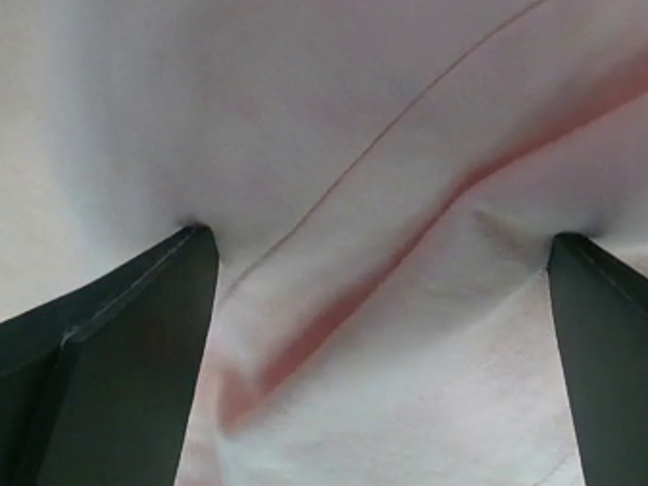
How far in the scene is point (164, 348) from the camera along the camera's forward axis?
122mm

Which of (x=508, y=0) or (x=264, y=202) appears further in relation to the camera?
(x=264, y=202)

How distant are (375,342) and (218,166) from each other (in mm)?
48

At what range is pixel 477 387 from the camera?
16.7cm

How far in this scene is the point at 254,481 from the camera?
0.19 m

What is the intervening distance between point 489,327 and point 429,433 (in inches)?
1.33

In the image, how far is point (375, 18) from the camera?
4.79 inches

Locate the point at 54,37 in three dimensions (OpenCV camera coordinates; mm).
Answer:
(-50, -38, 140)

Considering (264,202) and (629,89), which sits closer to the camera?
(629,89)

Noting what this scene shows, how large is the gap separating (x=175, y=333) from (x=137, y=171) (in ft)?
0.13

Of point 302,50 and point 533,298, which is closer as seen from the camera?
point 302,50

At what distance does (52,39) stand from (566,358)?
0.364 ft

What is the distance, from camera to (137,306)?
0.11m

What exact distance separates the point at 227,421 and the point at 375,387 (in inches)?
1.55

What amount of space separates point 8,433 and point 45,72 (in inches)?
3.51

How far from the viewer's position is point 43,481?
0.08m

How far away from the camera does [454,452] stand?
0.18 m

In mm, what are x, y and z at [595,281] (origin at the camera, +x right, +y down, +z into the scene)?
(42, 6, 116)

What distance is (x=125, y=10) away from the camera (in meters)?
0.13

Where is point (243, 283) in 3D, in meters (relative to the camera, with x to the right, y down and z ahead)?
(-0.016, 0.008, 0.160)

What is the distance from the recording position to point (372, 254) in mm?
149
